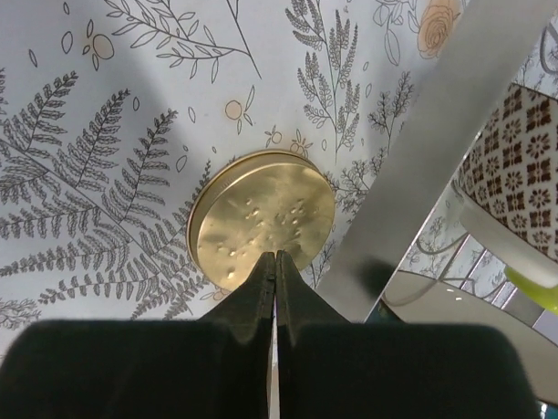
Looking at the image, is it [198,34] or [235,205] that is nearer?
[198,34]

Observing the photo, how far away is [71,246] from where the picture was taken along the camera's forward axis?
155 millimetres

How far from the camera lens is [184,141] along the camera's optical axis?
156 mm

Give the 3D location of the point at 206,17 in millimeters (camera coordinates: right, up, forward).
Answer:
(-28, 73, 137)

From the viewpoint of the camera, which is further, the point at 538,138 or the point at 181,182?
the point at 181,182

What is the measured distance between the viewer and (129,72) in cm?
13.3

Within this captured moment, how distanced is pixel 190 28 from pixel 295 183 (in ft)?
0.278

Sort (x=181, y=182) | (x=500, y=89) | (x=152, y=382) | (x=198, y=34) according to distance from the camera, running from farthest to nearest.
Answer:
(x=181, y=182), (x=198, y=34), (x=500, y=89), (x=152, y=382)

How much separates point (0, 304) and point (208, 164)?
0.353 feet

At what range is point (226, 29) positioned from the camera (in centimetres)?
14.2

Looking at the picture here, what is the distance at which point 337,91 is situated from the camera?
0.182m

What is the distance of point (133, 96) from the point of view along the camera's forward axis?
0.452ft

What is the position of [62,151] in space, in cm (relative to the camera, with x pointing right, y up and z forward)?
(-8.2, 2.2, 13.5)

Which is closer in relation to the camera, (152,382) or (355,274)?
(152,382)

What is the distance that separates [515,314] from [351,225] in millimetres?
282

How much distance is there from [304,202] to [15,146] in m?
0.128

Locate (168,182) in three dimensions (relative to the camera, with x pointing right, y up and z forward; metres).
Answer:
(-0.050, 0.012, 0.162)

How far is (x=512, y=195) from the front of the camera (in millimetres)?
140

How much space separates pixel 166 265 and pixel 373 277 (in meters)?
0.104

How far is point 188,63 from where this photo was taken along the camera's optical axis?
0.464ft

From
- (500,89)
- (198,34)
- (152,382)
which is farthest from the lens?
(198,34)

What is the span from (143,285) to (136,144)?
2.96 inches

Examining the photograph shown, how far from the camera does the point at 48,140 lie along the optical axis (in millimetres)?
131
